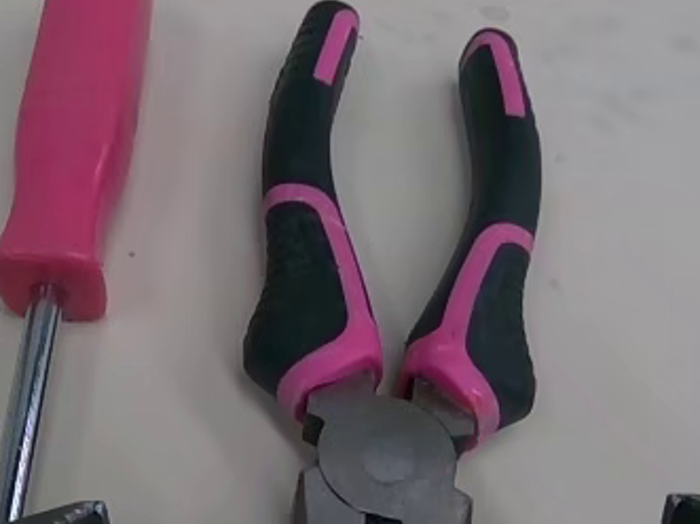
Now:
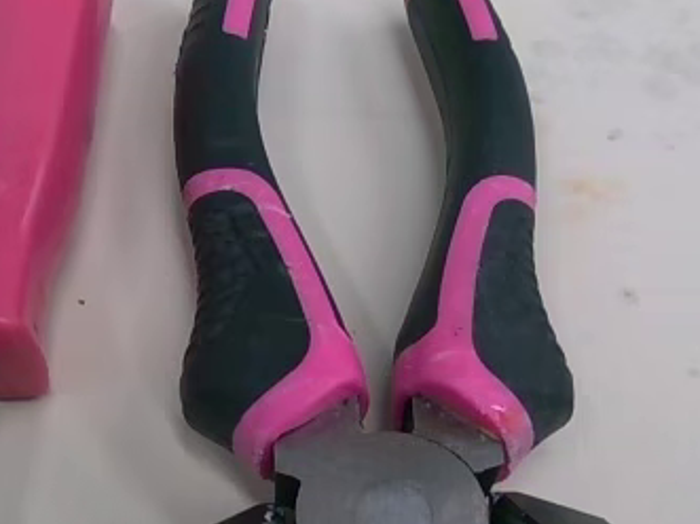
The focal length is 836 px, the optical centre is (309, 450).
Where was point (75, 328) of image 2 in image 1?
[126, 271]
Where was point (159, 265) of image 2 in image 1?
[192, 227]
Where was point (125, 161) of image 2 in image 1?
[166, 144]
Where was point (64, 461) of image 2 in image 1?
[117, 368]
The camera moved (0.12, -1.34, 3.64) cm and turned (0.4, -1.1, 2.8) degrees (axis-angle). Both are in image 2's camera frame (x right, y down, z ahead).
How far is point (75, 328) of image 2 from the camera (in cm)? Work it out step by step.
Match in image 1: (126, 271)
Lens distortion: small
Corrected for the turn = (126, 271) rotated by (-0.4, 1.1, -2.8) degrees = (135, 287)
Disparity in x = 135 - 75 = 60 px
Pixels from centre = 135 - 309 = -174 px
Depth = (focal length * move right - pixels from centre * move ahead) / disparity = (836 * 0.12 - (-174) * 3.64) / 60 = (100.32 - (-633.36)) / 60 = 733.68 / 60 = 12.2 cm
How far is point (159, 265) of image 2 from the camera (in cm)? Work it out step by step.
Match in image 1: (192, 227)
Lens distortion: small
Corrected for the turn = (192, 227) rotated by (-0.4, 1.1, -2.8) degrees = (198, 239)
Disparity in x = 198 - 159 = 39 px
Pixels from centre = 198 - 309 = -111 px
Depth = (focal length * move right - pixels from centre * move ahead) / disparity = (836 * 0.12 - (-111) * 3.64) / 39 = (100.32 - (-404.04)) / 39 = 504.36 / 39 = 12.9 cm
